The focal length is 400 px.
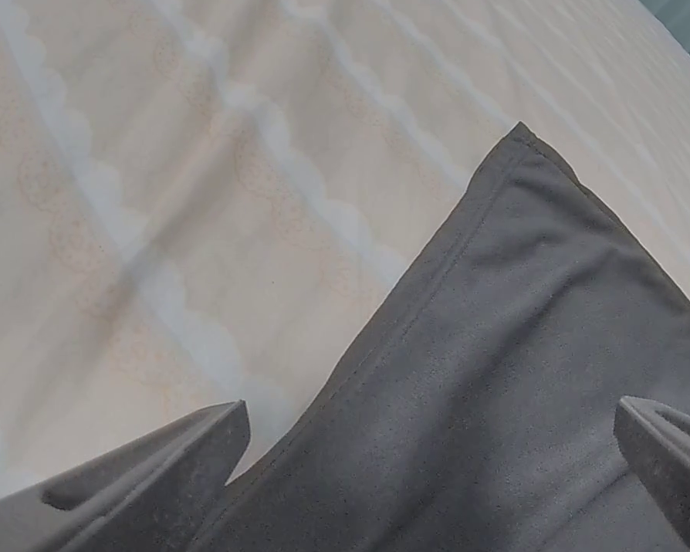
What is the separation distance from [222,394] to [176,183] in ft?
0.268

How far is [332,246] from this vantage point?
17.0 centimetres

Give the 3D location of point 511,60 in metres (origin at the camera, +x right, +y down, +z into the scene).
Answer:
(0.134, -0.178, 0.282)

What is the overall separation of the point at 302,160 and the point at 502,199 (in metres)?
0.110

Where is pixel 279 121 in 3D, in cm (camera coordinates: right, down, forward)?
(-3.3, -7.1, 18.1)

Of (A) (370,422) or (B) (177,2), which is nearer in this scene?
(A) (370,422)

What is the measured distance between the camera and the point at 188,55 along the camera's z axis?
17.7 centimetres

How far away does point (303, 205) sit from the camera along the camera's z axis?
0.563 feet

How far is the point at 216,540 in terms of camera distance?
0.114 meters

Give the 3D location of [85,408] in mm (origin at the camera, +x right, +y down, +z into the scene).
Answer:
(-84, 43, 120)

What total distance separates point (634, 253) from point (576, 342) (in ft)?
0.332

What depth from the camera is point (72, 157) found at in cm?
14.4

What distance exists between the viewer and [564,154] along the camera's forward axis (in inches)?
10.12

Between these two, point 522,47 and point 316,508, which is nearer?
point 316,508

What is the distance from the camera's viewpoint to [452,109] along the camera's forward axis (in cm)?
23.1

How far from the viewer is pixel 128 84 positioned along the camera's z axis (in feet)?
0.533

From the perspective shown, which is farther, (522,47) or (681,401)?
(522,47)

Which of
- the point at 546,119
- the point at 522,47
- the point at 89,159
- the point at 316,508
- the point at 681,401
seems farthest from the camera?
the point at 522,47

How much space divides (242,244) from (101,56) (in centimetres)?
11.7

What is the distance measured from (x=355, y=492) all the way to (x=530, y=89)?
30.2 cm

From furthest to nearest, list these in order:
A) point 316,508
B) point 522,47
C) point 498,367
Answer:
point 522,47 → point 498,367 → point 316,508

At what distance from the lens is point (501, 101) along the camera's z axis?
25.3cm

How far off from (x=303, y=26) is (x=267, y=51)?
0.114ft
